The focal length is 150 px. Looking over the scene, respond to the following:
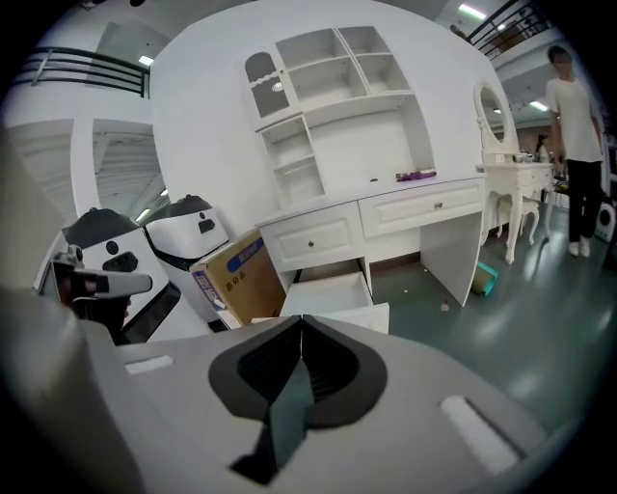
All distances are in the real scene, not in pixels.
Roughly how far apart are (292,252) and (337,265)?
0.55 meters

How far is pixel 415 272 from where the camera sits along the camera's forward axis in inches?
40.21

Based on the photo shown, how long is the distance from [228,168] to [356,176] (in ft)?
3.24

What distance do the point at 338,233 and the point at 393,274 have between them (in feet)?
2.95

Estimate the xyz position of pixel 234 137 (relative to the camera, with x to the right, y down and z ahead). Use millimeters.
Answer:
(-551, -828, 900)

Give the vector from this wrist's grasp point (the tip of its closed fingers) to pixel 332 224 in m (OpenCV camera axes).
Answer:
(0.098, -0.127, 0.402)

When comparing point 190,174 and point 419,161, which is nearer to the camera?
point 419,161

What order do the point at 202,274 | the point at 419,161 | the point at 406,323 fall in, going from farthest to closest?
the point at 419,161 > the point at 406,323 > the point at 202,274

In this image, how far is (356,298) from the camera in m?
0.58

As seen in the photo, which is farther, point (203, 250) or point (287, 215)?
point (203, 250)

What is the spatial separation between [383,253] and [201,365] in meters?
1.32

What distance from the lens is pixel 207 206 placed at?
96.4 centimetres

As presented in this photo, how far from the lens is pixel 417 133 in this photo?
655 mm

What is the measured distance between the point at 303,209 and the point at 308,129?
540 mm

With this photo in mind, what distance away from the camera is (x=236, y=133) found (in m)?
0.89

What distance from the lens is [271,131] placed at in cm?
73.3

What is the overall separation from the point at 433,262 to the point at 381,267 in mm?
434

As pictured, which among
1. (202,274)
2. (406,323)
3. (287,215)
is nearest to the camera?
(287,215)

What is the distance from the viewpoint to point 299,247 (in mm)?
562

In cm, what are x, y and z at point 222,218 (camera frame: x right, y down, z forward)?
(-74.5, -23.6, 117.1)

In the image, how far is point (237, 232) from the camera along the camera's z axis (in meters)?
1.19

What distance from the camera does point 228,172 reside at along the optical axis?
1012 mm

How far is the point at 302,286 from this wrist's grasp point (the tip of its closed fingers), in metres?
0.59

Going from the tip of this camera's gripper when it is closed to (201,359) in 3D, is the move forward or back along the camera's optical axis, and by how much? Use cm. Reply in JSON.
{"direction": "back", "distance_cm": 6.7}

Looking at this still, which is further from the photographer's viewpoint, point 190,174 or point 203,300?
point 190,174

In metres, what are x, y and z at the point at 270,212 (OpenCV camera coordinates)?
(-0.279, -0.250, 1.087)

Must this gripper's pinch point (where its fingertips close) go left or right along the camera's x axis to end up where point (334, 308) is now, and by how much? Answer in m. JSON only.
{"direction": "right", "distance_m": 0.123}
